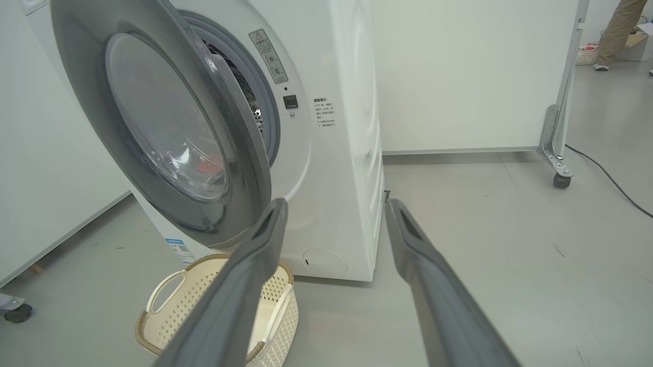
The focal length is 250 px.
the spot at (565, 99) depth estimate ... 68.7 centimetres.
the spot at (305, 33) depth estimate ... 29.7 centimetres.
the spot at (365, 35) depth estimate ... 48.0 centimetres.
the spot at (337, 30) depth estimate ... 30.0 centimetres.
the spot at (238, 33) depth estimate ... 32.3 centimetres.
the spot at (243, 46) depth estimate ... 33.1 centimetres.
